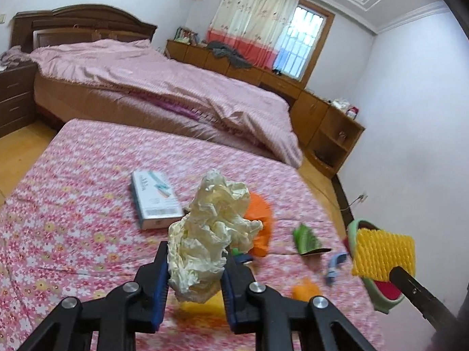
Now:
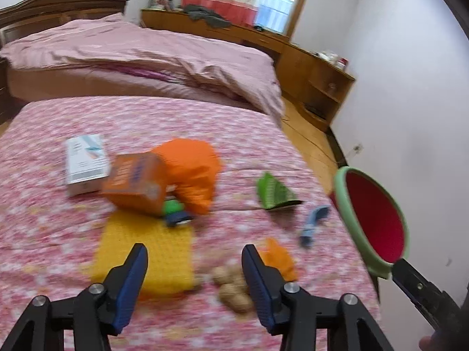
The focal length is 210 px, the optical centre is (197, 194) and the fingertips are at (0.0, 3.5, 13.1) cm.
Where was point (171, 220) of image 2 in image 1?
[239, 261]
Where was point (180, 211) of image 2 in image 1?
[244, 253]
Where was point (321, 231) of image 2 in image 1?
[339, 273]
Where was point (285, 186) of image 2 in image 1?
[314, 235]
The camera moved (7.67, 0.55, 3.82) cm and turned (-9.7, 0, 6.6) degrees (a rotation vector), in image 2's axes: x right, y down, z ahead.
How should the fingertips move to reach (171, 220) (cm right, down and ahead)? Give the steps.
Same point in image 1: (239, 261)
Lens distortion: small
With the camera's turn undone = (239, 261) rotated by (9.7, 0, -6.6) degrees = (243, 219)
Parallax in x = 243 - 171 = 72 px
Pixels from centre = 243 - 197 = 46 px
Depth = (focal length * move right - pixels from centre * move ahead) / parallax = (210 * 7.67 - 46 * 3.82) / 72 = (1610.7 - 175.72) / 72 = 1434.98 / 72 = 19.9 cm
Right of the camera = (x - centre x) * depth / focal length = (171 - 197) * 19.9 / 210 = -2.5 cm
Down from the camera = (y - centre y) * depth / focal length = (220 - 194) * 19.9 / 210 = 2.5 cm
From the fingertips = (right, down, depth) - fingertips = (-2.5, 2.5, 19.9) - (0.0, 3.5, 13.1) = (-2.5, -1.0, 6.8) cm
Between the fingers? no
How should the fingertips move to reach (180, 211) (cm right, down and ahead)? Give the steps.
Same point in image 1: (244, 253)
Lens distortion: small
With the camera's turn undone = (244, 253) rotated by (9.7, 0, -6.6) degrees = (247, 211)
Parallax in x = 247 - 180 = 67 px
Pixels from centre = 247 - 197 = 50 px
Depth = (focal length * move right - pixels from centre * move ahead) / parallax = (210 * 7.67 - 50 * 3.82) / 67 = (1610.7 - 191) / 67 = 1419.7 / 67 = 21.2 cm
Right of the camera = (x - centre x) * depth / focal length = (180 - 197) * 21.2 / 210 = -1.7 cm
Down from the camera = (y - centre y) * depth / focal length = (211 - 194) * 21.2 / 210 = 1.7 cm
From the fingertips = (right, down, depth) - fingertips = (-1.7, 1.7, 21.2) - (0.0, 3.5, 13.1) = (-1.7, -1.8, 8.1) cm
Between the fingers? no
